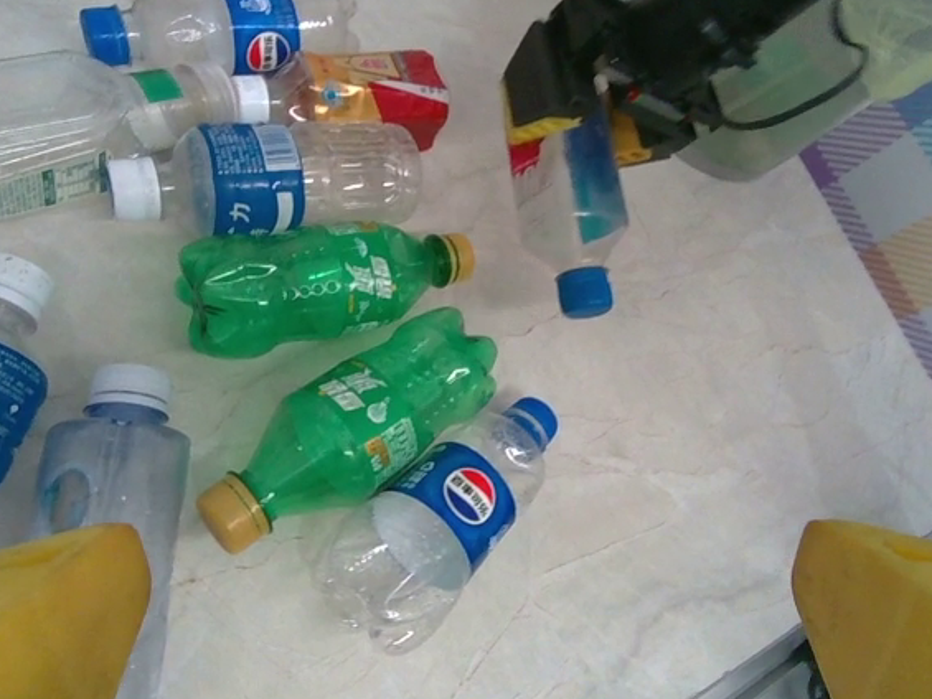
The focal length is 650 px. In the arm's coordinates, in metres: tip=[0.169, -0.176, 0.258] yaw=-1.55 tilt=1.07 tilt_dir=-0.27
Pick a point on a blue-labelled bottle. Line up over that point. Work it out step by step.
Blue-labelled bottle: pixel (441, 518)
Spot straight below the gripper: (211, 654)
Error right in the picture ~ 0.079 m
Error up in the picture ~ 0.052 m
Picture right, in the arm's axes = (cos(yaw), sin(yaw)) = (cos(-1.55), sin(-1.55)) = (0.021, -1.000)
Picture up, in the arm's axes = (-sin(yaw), cos(yaw)) = (1.000, 0.021)
Move = error right * picture right + error up * picture up = 0.079 * (0.021, -1.000) + 0.052 * (1.000, 0.021) = (0.054, -0.078) m
Target = tip + move = (0.169, -0.176) + (0.054, -0.078) = (0.223, -0.254) m
Distance to move = sqrt(0.054**2 + (-0.078)**2) = 0.095 m
Lined up to begin with (within 0.02 m)? 0.095 >= 0.02, so no
